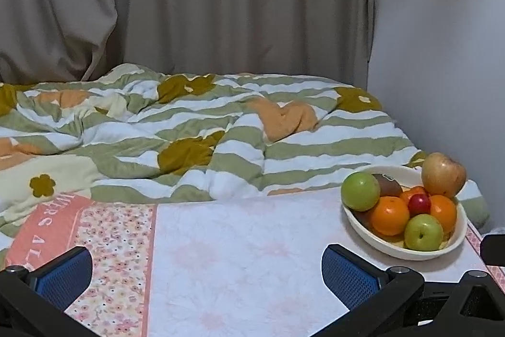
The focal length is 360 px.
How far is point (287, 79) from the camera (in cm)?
141.5
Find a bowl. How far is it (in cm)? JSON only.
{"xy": [408, 176], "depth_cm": 51.5}
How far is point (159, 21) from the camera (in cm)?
141.8
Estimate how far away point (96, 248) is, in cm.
44.0
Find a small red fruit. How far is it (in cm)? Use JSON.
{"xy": [418, 205], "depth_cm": 41.5}
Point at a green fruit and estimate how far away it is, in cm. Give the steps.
Location: (360, 192)
Edge pixels: (360, 171), (360, 211)
Size in the image = 211 − 171 = 40 px
True size ≈ 5.1 cm
Distance from the camera = focal length × true size / size in the image = 360 × 5.1 / 40 = 45.9 cm
